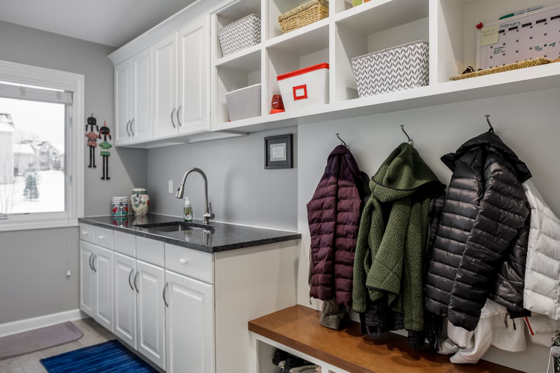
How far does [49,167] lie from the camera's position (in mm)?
3291

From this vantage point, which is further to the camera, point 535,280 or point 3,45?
point 3,45

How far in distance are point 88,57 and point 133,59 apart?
1.67 ft

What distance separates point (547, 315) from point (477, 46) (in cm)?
103

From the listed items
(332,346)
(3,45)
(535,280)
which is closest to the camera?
(535,280)

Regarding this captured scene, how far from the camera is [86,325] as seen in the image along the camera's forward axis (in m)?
3.24

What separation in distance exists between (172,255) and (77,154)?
6.04 ft

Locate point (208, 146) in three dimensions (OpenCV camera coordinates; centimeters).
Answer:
(-56, -32, 300)

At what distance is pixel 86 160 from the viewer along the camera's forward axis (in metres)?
3.43

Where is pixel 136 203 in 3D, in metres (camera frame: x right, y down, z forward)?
(-1.29, 0.15, 3.43)

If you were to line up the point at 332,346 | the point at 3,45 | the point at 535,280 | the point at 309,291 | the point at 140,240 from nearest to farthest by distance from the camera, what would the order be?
the point at 535,280 → the point at 332,346 → the point at 309,291 → the point at 140,240 → the point at 3,45

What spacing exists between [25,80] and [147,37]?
1084 millimetres

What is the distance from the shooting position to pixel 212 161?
9.70 ft

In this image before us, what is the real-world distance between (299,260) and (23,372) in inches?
75.4

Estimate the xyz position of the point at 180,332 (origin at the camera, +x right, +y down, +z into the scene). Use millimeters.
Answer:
(-538, 791, 2072)

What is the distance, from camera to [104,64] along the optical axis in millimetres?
3541

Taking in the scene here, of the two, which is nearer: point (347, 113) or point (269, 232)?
point (347, 113)

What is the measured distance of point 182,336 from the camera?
2062mm

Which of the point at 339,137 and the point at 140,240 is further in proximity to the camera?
the point at 140,240

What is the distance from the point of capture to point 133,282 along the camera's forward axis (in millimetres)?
2498

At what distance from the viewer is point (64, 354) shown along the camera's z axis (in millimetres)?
2676

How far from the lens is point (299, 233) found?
2.22 metres

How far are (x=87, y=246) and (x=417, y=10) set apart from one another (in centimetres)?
299
